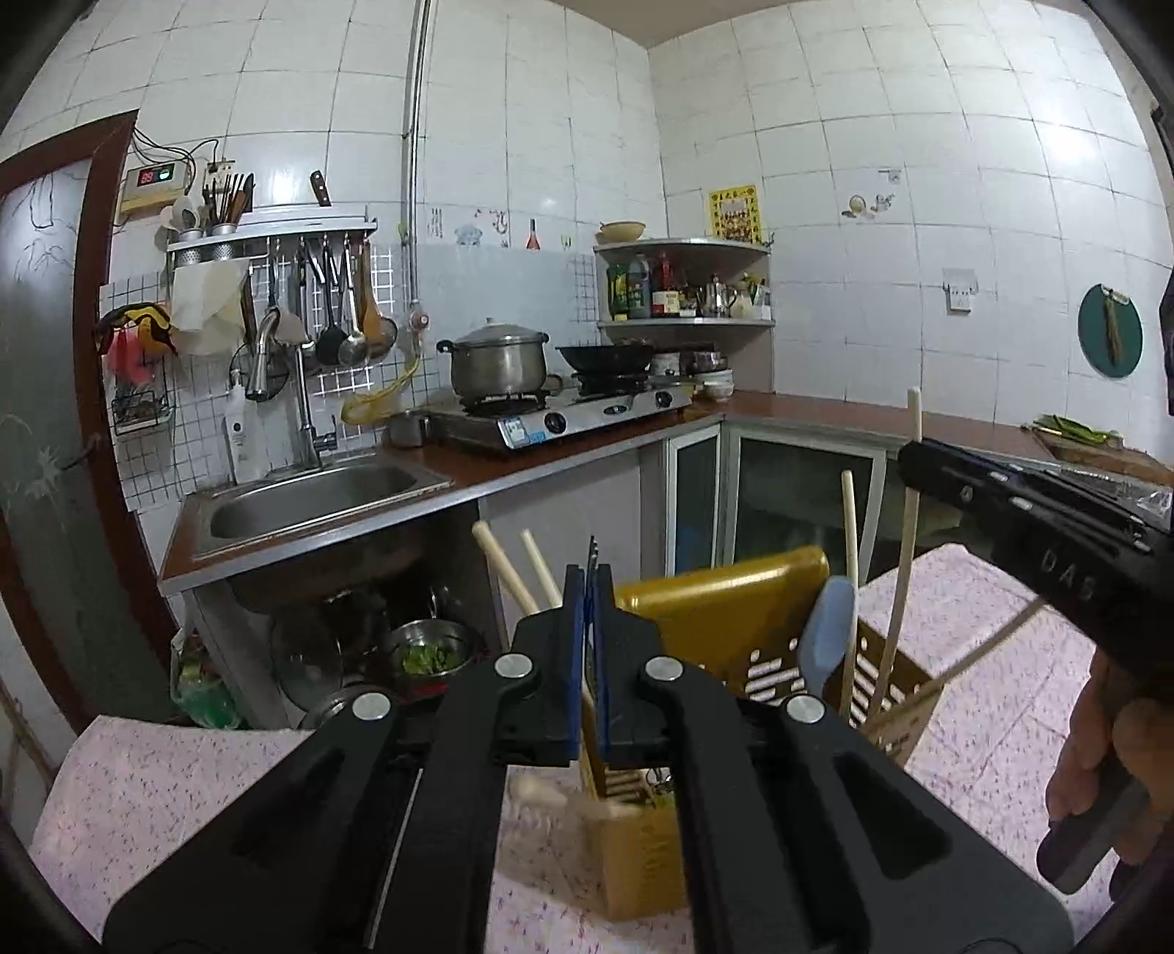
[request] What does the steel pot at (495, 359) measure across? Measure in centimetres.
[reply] About 23 centimetres, judging by the image.
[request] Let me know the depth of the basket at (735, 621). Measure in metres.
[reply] 0.19 metres or so.
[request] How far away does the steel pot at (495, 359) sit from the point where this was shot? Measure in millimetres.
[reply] That's 1060 millimetres.
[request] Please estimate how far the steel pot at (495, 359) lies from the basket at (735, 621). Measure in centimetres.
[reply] Around 98 centimetres, point to point.
